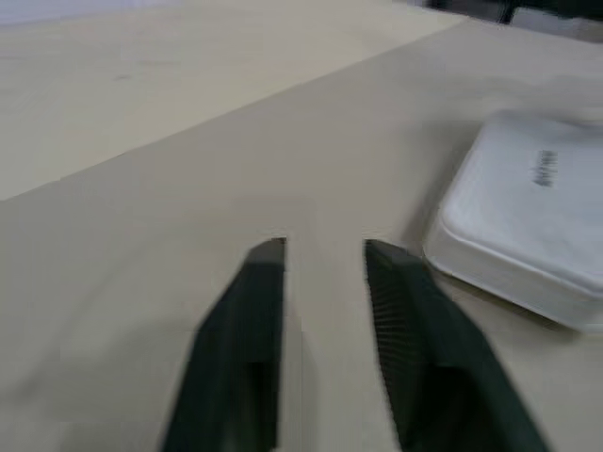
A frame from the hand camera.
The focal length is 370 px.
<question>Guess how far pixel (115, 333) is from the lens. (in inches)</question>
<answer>5.4 inches</answer>
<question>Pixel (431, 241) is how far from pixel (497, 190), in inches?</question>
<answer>1.6 inches</answer>
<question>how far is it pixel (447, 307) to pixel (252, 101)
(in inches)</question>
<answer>11.7 inches</answer>
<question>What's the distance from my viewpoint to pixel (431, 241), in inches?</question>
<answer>6.4 inches</answer>
